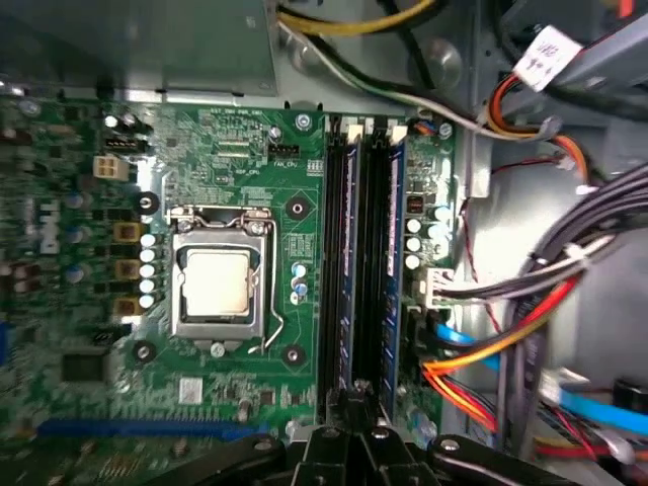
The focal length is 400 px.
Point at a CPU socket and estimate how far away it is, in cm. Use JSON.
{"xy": [221, 243], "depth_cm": 19.6}
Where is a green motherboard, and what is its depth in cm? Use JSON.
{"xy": [158, 223], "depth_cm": 19.9}
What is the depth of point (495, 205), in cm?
22.6
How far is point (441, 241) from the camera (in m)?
0.202
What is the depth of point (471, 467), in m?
0.090
